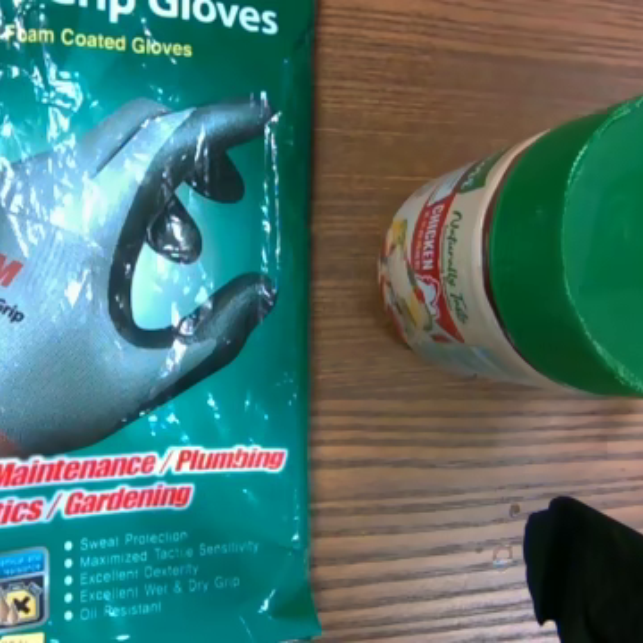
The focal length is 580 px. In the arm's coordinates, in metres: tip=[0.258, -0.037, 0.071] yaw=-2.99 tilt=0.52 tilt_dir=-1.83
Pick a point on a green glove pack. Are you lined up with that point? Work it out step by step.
Green glove pack: at (66, 306)
Going straight down, the gripper lands at: (205, 444)
Gap right in the image ≈ -0.038 m
Gap up in the image ≈ 0.039 m
Image right, in the arm's axes = (cos(yaw), sin(yaw)) = (cos(-2.99), sin(-2.99)) = (-0.989, -0.151)
Image up, in the arm's axes = (-sin(yaw), cos(yaw)) = (0.151, -0.989)
Move = gap right × image right + gap up × image up = -0.038 × (-0.989, -0.151) + 0.039 × (0.151, -0.989) = (0.043, -0.033) m
New position = tip + move = (0.258, -0.037) + (0.043, -0.033) = (0.301, -0.070) m
Length of the move = √(0.043² + (-0.033)²) = 0.054 m
Lined up (within 0.02 m)? 0.054 ≥ 0.02, so no
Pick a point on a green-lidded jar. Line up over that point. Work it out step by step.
Green-lidded jar: at (595, 250)
Going straight down, the gripper lands at: (205, 444)
Gap right in the image ≈ 0.069 m
Gap up in the image ≈ 0.050 m
Image right, in the arm's axes = (cos(yaw), sin(yaw)) = (cos(-2.99), sin(-2.99)) = (-0.989, -0.151)
Image up, in the arm's axes = (-sin(yaw), cos(yaw)) = (0.151, -0.989)
Move = gap right × image right + gap up × image up = 0.069 × (-0.989, -0.151) + 0.050 × (0.151, -0.989) = (-0.061, -0.060) m
New position = tip + move = (0.258, -0.037) + (-0.061, -0.060) = (0.197, -0.097) m
Length of the move = √((-0.061)² + (-0.060)²) = 0.086 m
Lined up to begin with (within 0.02 m)? 0.086 ≥ 0.02, so no
